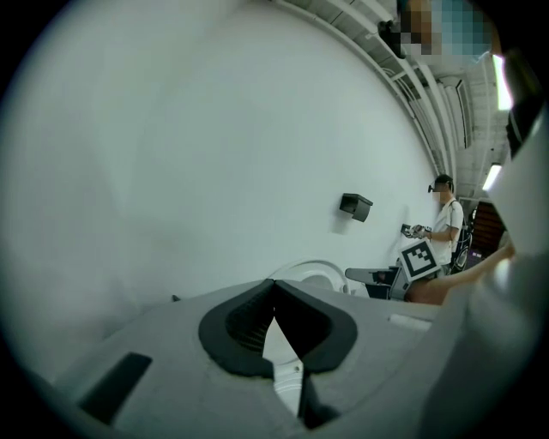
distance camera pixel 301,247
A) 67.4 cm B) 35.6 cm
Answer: A)
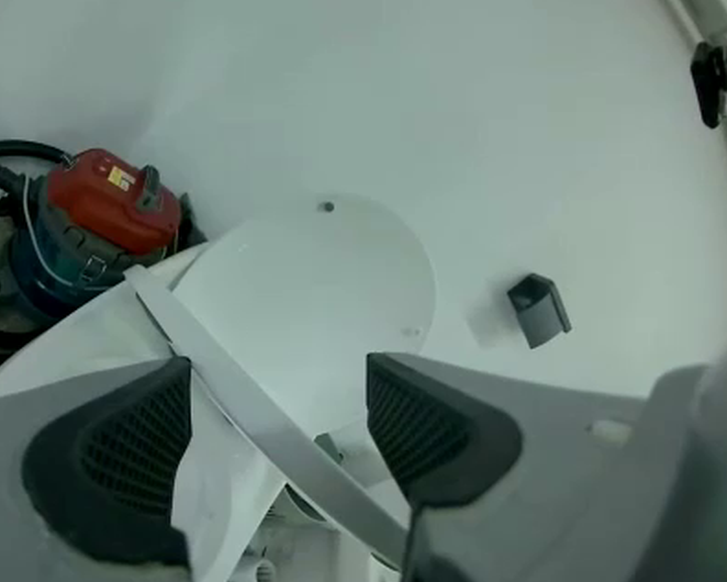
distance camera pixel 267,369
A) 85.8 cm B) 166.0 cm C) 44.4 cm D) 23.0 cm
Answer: C)
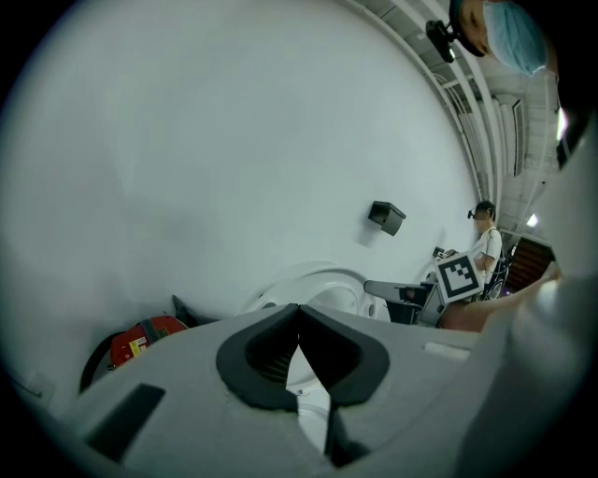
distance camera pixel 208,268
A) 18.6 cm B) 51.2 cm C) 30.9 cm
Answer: B)
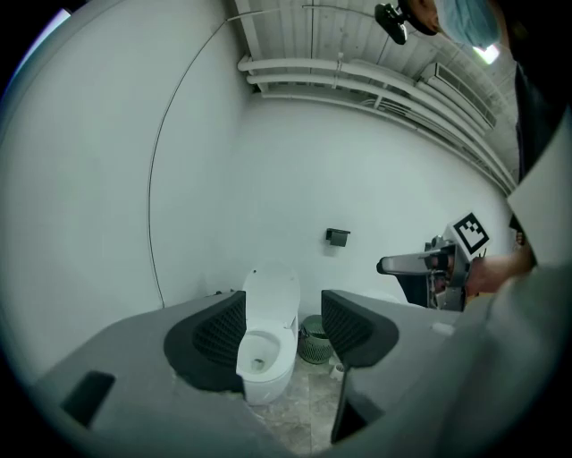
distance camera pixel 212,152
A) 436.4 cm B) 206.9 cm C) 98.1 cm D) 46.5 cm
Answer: C)
